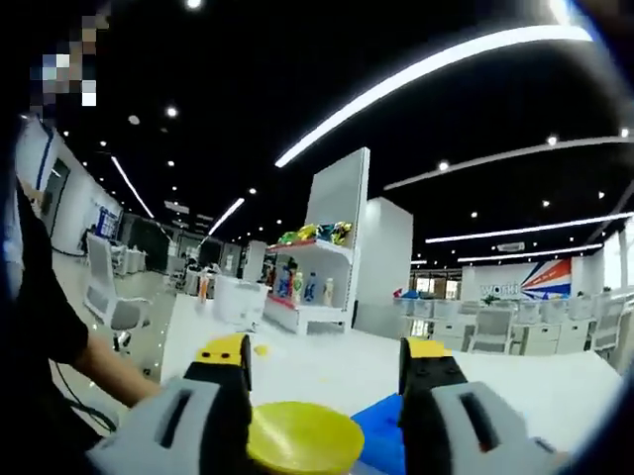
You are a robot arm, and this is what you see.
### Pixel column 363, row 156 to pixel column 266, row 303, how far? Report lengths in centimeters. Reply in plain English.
Measured point to point, pixel column 363, row 156 and pixel column 266, row 303 are 129.8 centimeters apart.

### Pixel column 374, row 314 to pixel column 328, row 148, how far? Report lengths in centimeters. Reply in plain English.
Measured point to point, pixel column 374, row 314 and pixel column 328, row 148 are 252.2 centimeters apart.

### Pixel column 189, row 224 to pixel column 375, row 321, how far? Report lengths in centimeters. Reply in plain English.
Measured point to point, pixel column 189, row 224 and pixel column 375, row 321 are 651.5 centimeters apart.

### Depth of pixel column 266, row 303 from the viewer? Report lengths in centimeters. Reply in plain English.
The camera sees pixel column 266, row 303 at a depth of 134.9 centimeters.

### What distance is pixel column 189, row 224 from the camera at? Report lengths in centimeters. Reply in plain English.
The estimated depth of pixel column 189, row 224 from the camera is 601.0 centimeters.

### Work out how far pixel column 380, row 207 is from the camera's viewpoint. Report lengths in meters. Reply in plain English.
The estimated depth of pixel column 380, row 207 from the camera is 3.296 meters.

